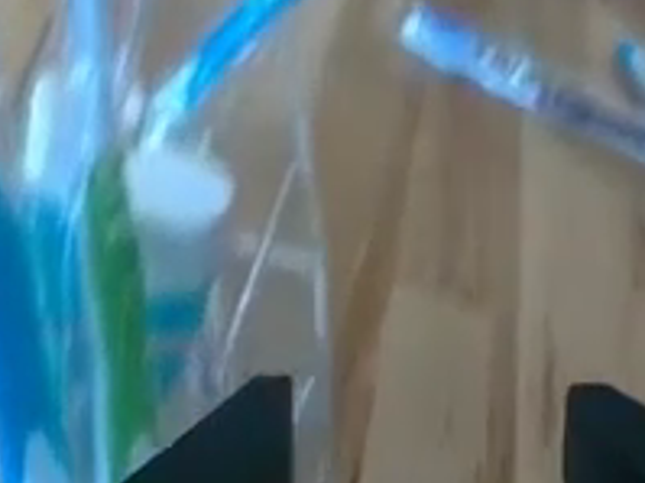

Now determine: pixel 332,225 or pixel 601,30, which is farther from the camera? pixel 601,30
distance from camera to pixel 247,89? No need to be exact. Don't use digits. forty centimetres
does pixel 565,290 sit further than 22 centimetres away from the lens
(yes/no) yes
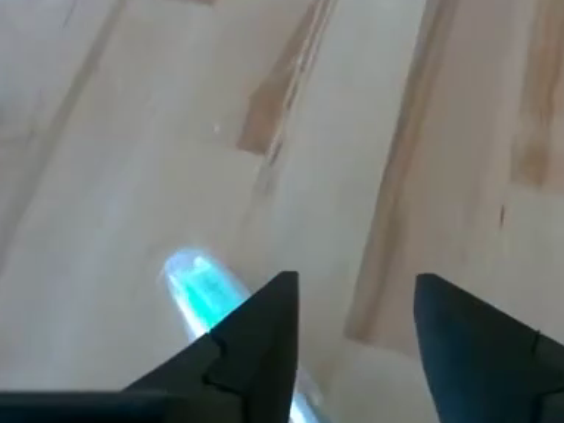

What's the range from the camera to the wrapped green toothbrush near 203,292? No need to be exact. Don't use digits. sixteen centimetres
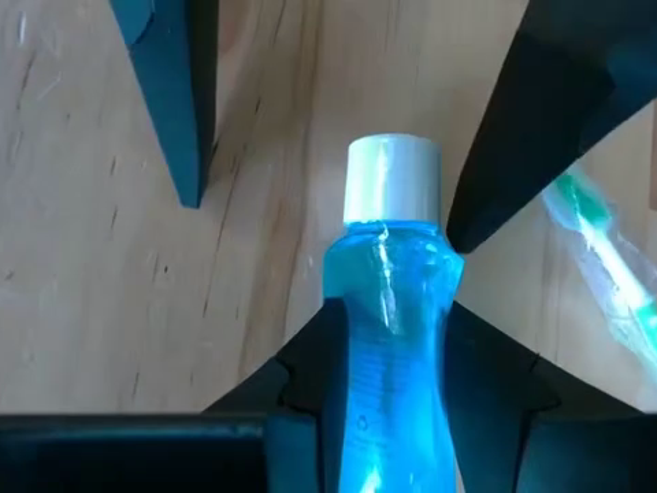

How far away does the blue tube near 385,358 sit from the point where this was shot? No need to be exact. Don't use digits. nine centimetres
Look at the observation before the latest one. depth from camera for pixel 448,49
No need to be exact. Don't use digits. nineteen centimetres
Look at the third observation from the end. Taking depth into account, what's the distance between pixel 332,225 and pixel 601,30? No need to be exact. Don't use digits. twenty-five centimetres
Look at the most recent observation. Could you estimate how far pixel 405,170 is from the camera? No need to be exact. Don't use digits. ten centimetres
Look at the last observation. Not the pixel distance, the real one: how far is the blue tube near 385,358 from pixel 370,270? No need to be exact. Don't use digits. two centimetres
